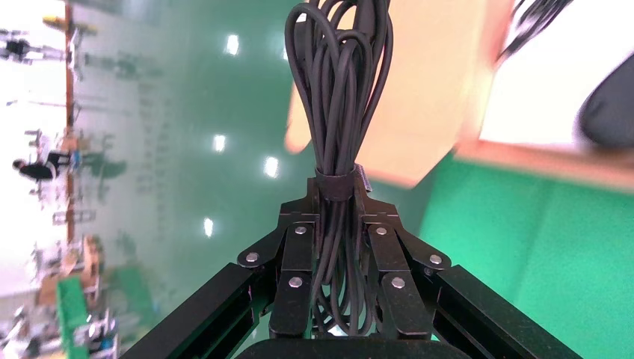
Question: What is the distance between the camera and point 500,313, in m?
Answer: Somewhere near 0.086 m.

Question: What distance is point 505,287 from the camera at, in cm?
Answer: The camera is 31.4 cm from point 505,287.

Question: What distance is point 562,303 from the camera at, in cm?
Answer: Around 28.3 cm.

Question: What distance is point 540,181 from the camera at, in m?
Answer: That's 0.288 m.

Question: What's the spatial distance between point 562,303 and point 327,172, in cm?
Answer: The distance is about 27.4 cm.

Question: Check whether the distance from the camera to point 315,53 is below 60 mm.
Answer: No.

